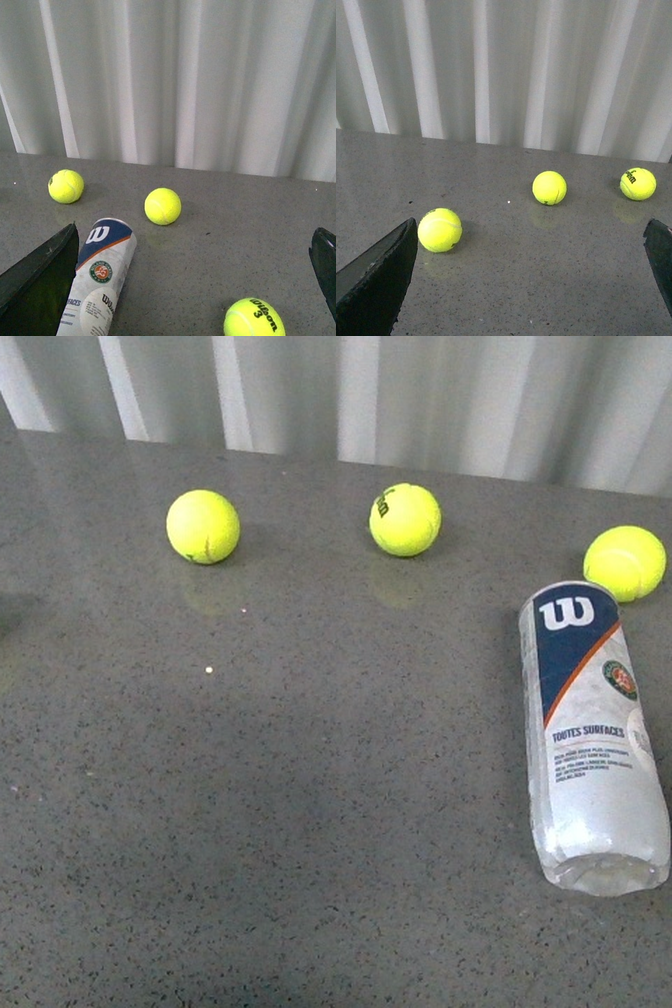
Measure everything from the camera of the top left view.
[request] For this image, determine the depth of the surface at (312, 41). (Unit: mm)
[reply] 539 mm.
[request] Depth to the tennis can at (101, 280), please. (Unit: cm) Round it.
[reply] 33 cm.
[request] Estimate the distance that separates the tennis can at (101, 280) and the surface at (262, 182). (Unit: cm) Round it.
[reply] 46 cm.
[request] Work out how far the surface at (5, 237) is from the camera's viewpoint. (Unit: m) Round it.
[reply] 0.49 m.
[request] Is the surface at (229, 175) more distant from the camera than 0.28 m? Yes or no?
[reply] Yes.
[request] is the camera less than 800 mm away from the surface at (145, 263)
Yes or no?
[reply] Yes.
